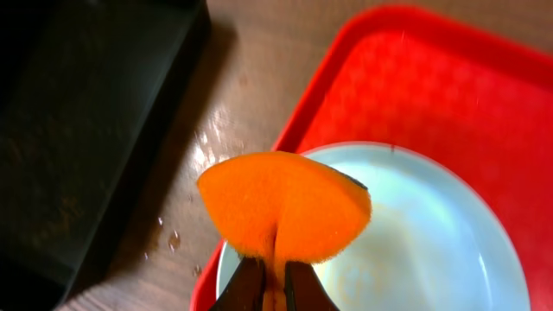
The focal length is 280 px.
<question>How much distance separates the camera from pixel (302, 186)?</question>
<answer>8.7 cm</answer>
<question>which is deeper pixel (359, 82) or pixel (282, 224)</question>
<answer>pixel (359, 82)</answer>
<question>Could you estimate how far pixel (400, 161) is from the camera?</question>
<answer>19.1 cm</answer>
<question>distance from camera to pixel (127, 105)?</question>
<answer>24.1 cm</answer>
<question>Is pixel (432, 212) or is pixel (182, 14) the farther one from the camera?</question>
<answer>pixel (182, 14)</answer>
